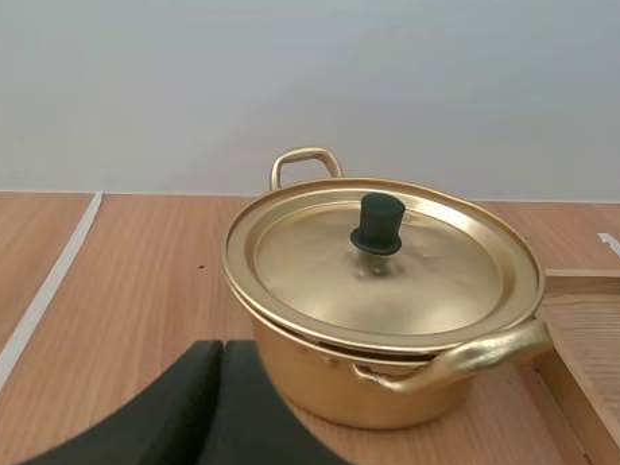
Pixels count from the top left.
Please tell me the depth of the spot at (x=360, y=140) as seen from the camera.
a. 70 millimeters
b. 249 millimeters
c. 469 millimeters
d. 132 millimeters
c
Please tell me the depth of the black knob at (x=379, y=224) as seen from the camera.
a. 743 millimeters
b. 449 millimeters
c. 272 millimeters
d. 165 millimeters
c
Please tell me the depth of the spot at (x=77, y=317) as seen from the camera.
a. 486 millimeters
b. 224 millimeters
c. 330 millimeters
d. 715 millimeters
c
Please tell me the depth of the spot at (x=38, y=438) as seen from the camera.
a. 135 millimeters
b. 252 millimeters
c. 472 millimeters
b
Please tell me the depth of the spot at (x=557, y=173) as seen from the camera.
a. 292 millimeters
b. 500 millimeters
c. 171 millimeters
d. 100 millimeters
b
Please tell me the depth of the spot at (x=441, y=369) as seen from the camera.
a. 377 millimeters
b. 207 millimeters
b
